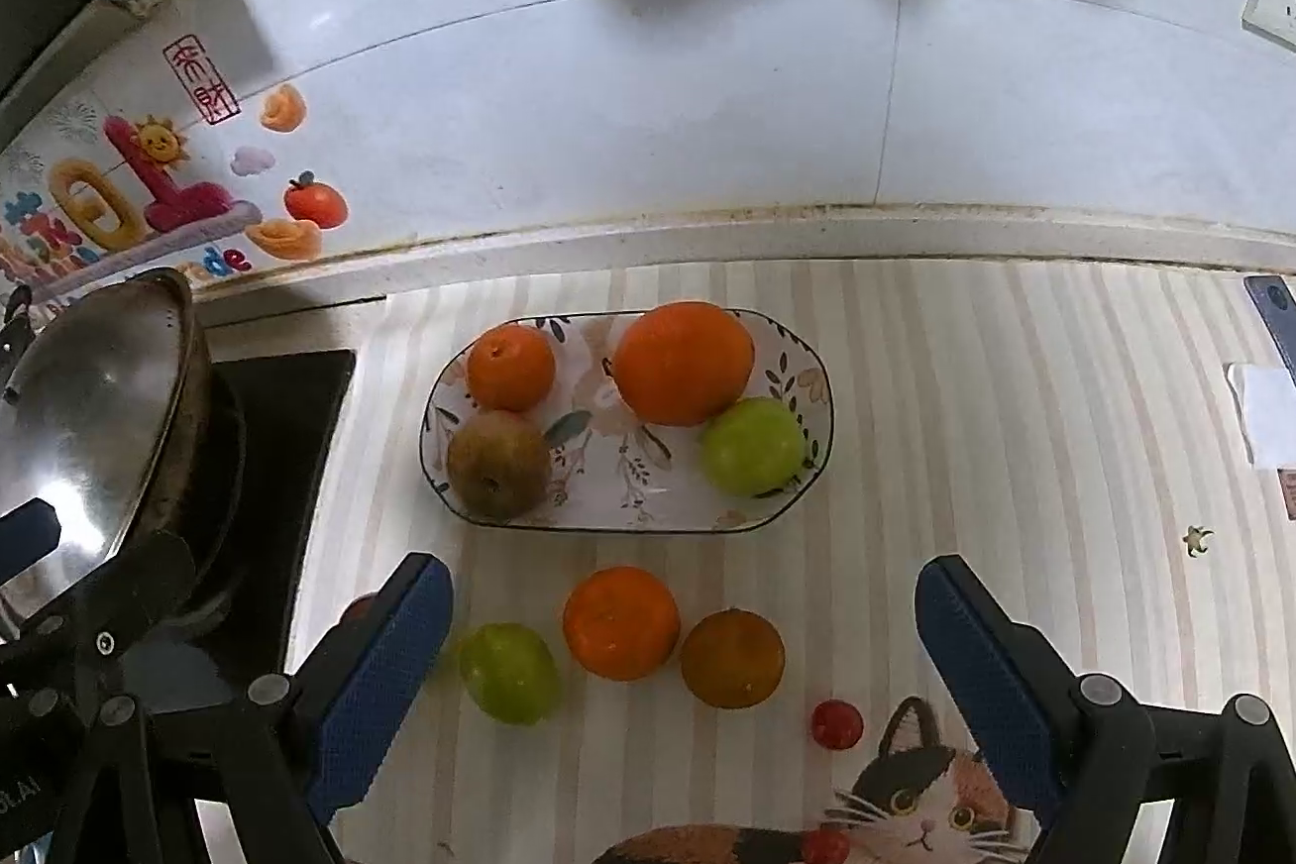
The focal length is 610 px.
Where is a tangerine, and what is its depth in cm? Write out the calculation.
Pixel: (512, 368)
Opposite edges: (467, 367), (556, 367)
Size in pixels = 556 - 467 = 89 px
Physical size ≈ 6.1 cm
Distance from the camera = focal length · physical size / size in pixels = 610 · 6.1 / 89 = 41.8 cm
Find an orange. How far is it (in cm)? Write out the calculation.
Pixel: (683, 364)
Opposite edges: (620, 395), (747, 331)
Size in pixels = √((747 - 620)² + (395 - 331)²) = 142 px
Physical size ≈ 8.4 cm
Distance from the camera = focal length · physical size / size in pixels = 610 · 8.4 / 142 = 36.1 cm
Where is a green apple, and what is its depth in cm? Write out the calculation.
Pixel: (754, 449)
Opposite edges: (710, 480), (796, 418)
Size in pixels = √((796 - 710)² + (480 - 418)²) = 106 px
Physical size ≈ 6.0 cm
Distance from the camera = focal length · physical size / size in pixels = 610 · 6.0 / 106 = 34.5 cm
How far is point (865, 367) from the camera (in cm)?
41.4
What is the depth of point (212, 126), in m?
0.336
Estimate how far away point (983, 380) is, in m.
0.397
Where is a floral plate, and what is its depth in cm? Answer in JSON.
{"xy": [622, 476], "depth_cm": 39.0}
